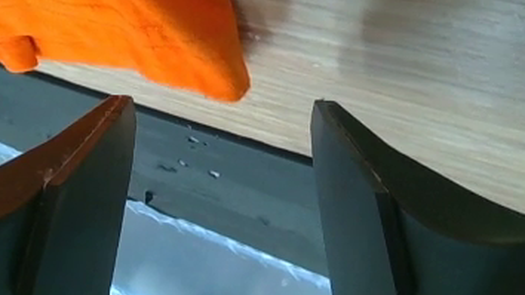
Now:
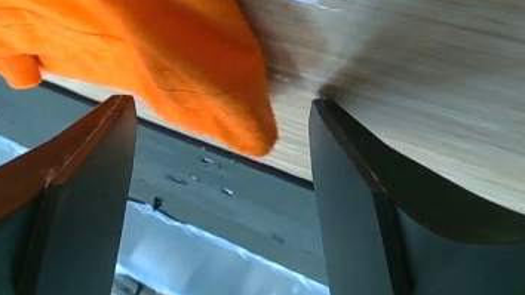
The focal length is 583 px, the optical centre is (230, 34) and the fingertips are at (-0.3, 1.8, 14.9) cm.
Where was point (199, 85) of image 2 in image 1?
[177, 34]
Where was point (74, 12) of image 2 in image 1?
out of view
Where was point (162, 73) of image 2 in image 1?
[146, 30]
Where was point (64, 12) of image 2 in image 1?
out of view
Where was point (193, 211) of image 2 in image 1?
[183, 201]
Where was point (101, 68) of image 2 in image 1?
[92, 42]
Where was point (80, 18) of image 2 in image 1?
out of view
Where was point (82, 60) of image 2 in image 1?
[75, 35]
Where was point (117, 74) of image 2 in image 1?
[107, 44]
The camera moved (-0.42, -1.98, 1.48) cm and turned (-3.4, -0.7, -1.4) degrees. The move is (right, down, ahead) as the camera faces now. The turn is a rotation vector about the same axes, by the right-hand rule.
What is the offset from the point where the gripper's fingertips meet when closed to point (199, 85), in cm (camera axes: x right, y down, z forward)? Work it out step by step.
Match in image 1: (177, 34)
Lens distortion: small
Without the rotation = (177, 34) rotated by (3.4, 0.7, 1.4) degrees = (185, -2)
Parallax in y = -2 - 85 = -87 px
Pixels from centre = -2 - 34 = -36 px
Depth = (focal length * move down - pixels from centre * move ahead) / parallax = (583 * (-1.98) - (-36) * 1.48) / (-87) = (-1154.34 - (-53.28)) / (-87) = -1101.06 / (-87) = 12.7 cm
Right of the camera = (x - centre x) * depth / focal length = (199 - 230) * 12.7 / 583 = -0.7 cm
Down from the camera = (y - centre y) * depth / focal length = (85 - 34) * 12.7 / 583 = 1.1 cm
Offset = (right, down, depth) - fingertips = (-0.7, 1.1, 12.7) - (-0.3, 1.8, 14.9) = (-0.4, -0.7, -2.2) cm
Between the fingers? no
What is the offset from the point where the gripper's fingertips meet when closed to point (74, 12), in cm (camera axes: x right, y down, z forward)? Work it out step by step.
Match in image 1: out of view, so can't triangulate
Depth ~ 15.6 cm
Right of the camera = (x - centre x) * depth / focal length = (74 - 230) * 15.6 / 583 = -4.2 cm
Down from the camera = (y - centre y) * depth / focal length = (12 - 34) * 15.6 / 583 = -0.6 cm
Offset = (right, down, depth) - fingertips = (-4.2, -0.6, 15.6) - (-0.3, 1.8, 14.9) = (-3.9, -2.4, 0.7) cm
Between the fingers? no
